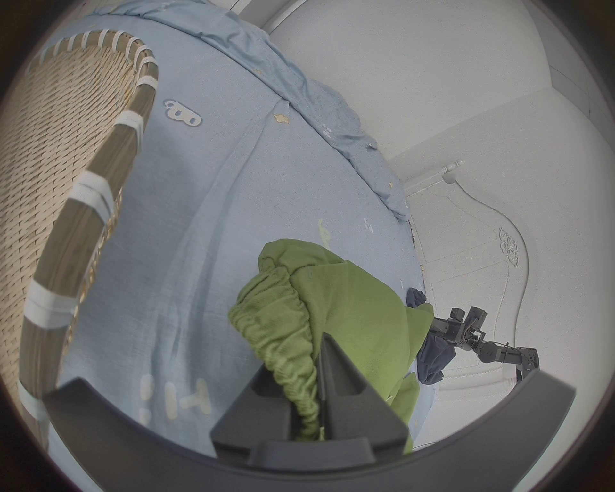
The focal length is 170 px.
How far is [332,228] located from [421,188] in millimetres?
1220

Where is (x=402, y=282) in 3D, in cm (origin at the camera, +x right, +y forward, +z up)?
(30.3, 48.3, -11.4)

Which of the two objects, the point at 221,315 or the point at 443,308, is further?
the point at 443,308

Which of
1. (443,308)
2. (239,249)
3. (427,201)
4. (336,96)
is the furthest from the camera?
(427,201)

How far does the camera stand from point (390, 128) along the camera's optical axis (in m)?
1.210

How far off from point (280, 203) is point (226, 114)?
14.3 centimetres

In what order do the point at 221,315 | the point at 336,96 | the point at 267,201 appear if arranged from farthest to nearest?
the point at 336,96, the point at 267,201, the point at 221,315

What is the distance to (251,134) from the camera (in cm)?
19.0

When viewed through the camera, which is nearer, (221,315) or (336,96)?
(221,315)

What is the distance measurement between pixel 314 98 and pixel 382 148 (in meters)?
1.375

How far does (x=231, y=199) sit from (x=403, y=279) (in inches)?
21.61

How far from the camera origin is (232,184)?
0.148m

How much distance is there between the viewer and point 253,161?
179 millimetres

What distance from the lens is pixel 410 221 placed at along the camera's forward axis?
1073 millimetres

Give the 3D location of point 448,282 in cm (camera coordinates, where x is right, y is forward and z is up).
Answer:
(79.2, 75.3, -19.9)

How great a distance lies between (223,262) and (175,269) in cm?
3.6

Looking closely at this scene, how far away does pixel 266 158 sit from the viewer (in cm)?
19.7

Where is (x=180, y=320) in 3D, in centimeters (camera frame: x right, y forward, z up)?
(-8.0, 8.4, -4.6)

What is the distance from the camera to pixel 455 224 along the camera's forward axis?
2.680 ft

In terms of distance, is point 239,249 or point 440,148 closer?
point 239,249

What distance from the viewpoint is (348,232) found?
296 mm

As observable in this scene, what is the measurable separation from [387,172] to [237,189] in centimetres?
67.9

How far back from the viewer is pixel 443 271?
0.796 m
